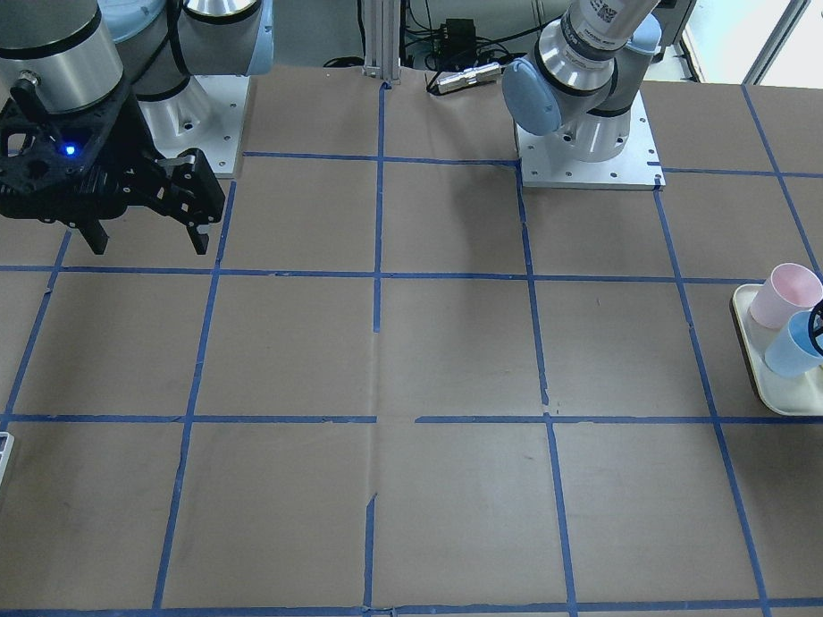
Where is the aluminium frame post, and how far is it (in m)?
(382, 32), 1.109 m
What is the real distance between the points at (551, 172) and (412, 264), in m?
0.311
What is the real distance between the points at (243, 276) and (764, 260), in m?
0.838
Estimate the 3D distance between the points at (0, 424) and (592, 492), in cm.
78.9
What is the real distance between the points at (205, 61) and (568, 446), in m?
0.777
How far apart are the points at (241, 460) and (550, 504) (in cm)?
40.8
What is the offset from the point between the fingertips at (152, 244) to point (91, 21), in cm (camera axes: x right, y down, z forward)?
4.2, -11.4, -18.3
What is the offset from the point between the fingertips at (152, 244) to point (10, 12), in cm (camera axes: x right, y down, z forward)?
1.5, -10.3, -21.7
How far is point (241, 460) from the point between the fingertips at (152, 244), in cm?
35.8
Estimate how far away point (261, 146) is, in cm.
109.5
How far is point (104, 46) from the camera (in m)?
0.401
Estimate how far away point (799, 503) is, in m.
0.825
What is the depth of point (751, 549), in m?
0.792
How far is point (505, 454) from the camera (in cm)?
83.7
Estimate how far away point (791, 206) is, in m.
1.087
